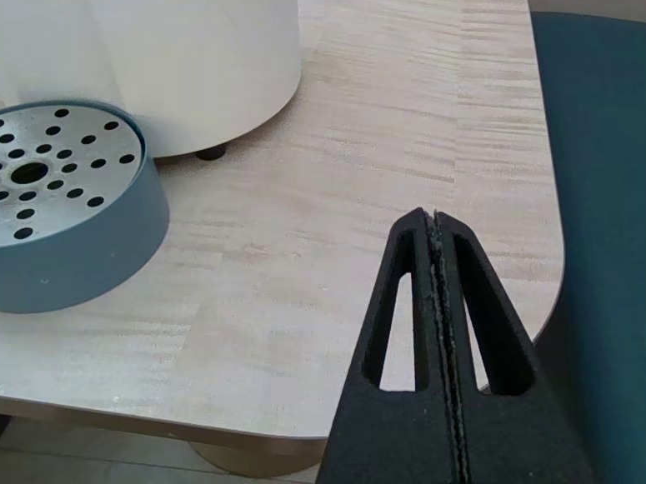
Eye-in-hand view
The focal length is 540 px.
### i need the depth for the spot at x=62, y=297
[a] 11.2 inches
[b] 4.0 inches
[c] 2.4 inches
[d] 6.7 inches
[a]

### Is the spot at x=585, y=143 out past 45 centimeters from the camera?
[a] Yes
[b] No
[a]

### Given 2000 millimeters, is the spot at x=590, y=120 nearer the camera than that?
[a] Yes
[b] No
[a]

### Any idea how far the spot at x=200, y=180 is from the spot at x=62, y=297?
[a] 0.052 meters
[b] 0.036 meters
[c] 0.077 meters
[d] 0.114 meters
[d]

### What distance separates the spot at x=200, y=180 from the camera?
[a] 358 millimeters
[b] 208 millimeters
[a]

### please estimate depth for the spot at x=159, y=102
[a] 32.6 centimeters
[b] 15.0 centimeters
[a]

